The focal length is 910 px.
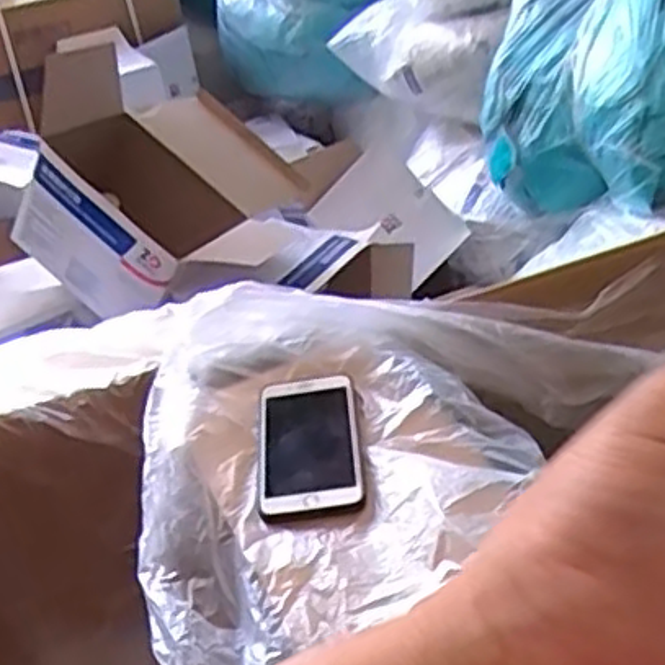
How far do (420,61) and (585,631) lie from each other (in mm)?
1805

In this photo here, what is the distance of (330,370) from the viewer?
2.631 ft

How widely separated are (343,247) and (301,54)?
0.960 meters

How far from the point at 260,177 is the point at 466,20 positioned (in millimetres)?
496

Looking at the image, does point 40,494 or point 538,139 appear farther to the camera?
point 538,139

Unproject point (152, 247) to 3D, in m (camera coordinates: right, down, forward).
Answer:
(-0.253, -0.116, 1.289)

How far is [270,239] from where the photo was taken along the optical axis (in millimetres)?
1475

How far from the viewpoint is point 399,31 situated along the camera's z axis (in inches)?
74.02

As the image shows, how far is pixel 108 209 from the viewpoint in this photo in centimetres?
128.0

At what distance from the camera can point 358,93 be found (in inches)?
91.48

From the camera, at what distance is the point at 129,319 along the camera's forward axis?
98.8 centimetres

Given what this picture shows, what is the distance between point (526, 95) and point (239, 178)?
52.2 cm

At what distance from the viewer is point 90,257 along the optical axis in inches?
53.81

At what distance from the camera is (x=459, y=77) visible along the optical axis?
1.854m

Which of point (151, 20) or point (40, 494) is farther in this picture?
point (151, 20)

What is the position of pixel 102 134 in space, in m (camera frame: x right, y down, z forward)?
(-0.348, -0.293, 1.405)

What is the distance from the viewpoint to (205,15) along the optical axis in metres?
2.732

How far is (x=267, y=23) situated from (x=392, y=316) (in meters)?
1.611

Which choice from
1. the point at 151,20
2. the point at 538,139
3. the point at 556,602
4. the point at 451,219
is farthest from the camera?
the point at 151,20

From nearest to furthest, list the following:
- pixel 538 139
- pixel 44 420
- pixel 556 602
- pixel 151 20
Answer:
pixel 556 602 → pixel 44 420 → pixel 538 139 → pixel 151 20

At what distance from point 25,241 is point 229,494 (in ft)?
2.832

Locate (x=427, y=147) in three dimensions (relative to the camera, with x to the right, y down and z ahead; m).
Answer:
(0.195, -0.376, 1.952)
